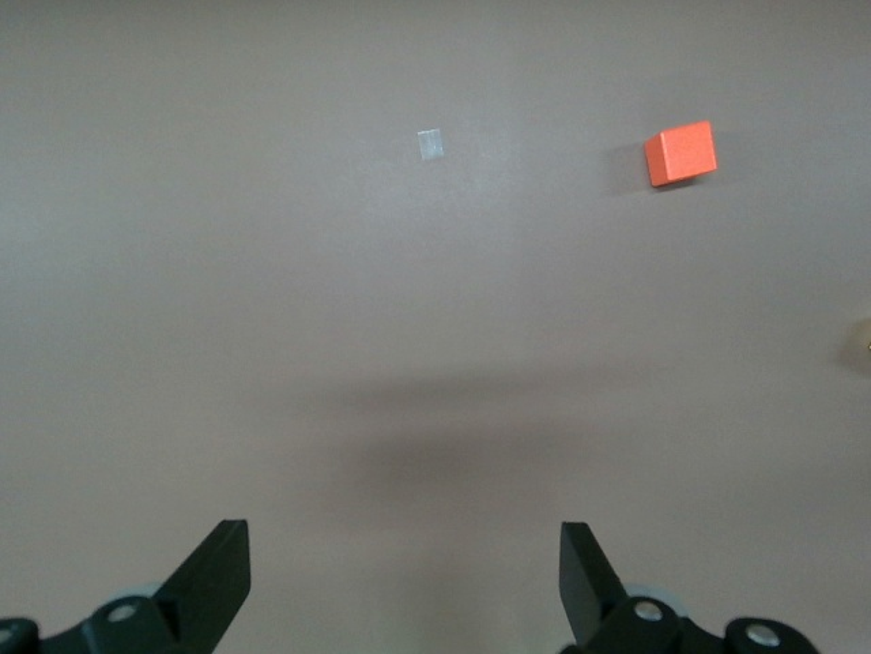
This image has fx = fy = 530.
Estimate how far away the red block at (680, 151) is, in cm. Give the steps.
True size ≈ 5.0 cm
Edges: (675, 127), (686, 178)
Apparent size = √((686 − 675)² + (178 − 127)²) = 52 px
Depth = focal length × true size ÷ apparent size = 530 × 5.0 ÷ 52 = 51.0 cm
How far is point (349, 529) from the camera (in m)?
0.640
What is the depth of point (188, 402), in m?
0.622
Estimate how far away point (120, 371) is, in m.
0.618
